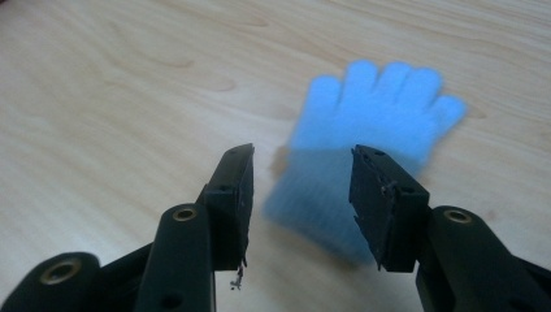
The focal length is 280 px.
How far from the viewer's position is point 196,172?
0.550ft

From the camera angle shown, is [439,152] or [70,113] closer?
[439,152]

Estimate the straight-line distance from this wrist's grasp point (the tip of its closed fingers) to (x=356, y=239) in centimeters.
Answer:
4.9

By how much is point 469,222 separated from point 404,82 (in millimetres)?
128

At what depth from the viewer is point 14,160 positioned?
0.184 meters

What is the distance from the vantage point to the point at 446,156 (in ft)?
0.516

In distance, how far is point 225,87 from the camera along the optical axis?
19.6 cm

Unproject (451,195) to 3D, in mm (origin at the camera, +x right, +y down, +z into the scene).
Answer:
(93, 21, 147)

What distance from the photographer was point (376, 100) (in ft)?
0.550

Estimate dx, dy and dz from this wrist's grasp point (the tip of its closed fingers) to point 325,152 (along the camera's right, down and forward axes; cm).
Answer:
(1.9, -0.8, 4.2)

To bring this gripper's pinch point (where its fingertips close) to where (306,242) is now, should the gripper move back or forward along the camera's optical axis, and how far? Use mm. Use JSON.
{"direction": "forward", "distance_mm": 31}

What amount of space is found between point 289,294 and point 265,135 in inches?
3.51

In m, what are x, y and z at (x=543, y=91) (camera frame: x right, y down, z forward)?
(0.164, -0.039, 0.172)

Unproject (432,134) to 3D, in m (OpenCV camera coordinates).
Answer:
(0.085, -0.011, 0.153)

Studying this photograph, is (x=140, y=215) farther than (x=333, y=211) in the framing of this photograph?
Yes

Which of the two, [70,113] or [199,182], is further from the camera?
[70,113]

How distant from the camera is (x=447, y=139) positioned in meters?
0.162

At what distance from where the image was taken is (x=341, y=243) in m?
0.138

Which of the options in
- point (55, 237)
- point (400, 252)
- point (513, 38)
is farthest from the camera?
point (513, 38)

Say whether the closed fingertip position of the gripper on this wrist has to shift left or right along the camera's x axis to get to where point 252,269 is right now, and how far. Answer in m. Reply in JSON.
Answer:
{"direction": "left", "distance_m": 0.020}

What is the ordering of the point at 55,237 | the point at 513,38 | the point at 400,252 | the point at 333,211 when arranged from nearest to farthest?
the point at 400,252 → the point at 333,211 → the point at 55,237 → the point at 513,38

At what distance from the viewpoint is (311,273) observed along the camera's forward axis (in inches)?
5.37

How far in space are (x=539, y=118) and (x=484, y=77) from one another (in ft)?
0.128

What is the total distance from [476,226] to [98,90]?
0.235 meters

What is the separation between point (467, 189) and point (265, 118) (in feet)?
0.392

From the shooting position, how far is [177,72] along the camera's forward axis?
0.207 m

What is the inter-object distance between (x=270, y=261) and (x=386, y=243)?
8.0cm
